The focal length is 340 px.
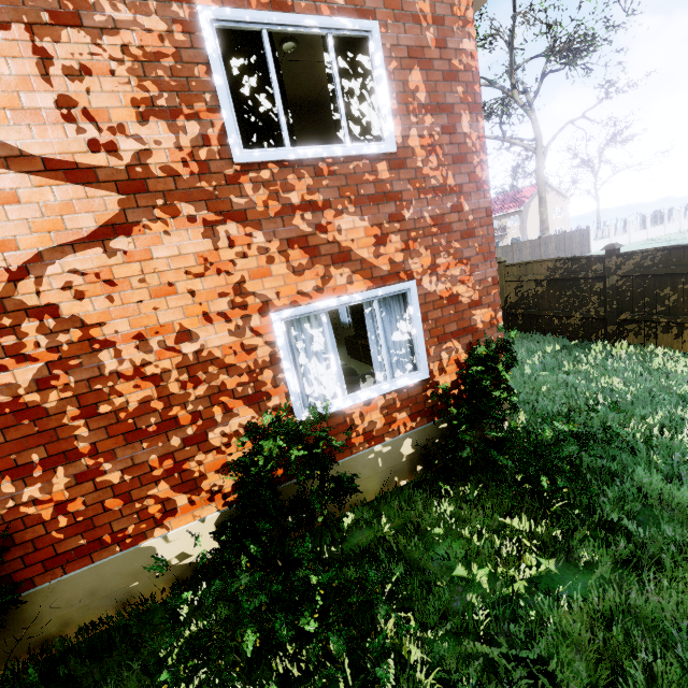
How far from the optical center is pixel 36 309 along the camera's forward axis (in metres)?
3.12

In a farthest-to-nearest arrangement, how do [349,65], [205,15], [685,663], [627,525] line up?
[349,65] > [627,525] > [205,15] > [685,663]

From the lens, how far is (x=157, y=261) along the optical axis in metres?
3.44

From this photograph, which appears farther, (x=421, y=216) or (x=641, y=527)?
(x=421, y=216)

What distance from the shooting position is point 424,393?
4.97 metres

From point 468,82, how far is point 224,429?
5.44m

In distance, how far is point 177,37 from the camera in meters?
3.28

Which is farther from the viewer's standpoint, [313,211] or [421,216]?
[421,216]

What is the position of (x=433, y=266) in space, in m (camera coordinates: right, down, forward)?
(1.24, -1.08, 4.76)

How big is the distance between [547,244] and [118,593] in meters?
36.0

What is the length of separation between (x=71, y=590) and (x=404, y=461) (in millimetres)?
4033

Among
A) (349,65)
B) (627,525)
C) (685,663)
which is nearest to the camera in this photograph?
(685,663)

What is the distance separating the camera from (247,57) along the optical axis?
3676 millimetres

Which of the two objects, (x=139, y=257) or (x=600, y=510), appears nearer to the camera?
(x=139, y=257)

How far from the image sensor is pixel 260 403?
4.04 meters

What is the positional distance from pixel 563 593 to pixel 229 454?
3.56m

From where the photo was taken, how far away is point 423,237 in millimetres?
4629

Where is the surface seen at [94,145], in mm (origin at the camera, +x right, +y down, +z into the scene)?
(-2275, -1805, 3131)

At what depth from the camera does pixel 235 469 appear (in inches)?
129

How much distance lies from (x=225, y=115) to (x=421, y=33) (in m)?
2.75

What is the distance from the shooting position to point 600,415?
5602 millimetres

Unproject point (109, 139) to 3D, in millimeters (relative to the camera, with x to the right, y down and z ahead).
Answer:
(-2163, -1886, 3168)

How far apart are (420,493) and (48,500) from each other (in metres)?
4.17
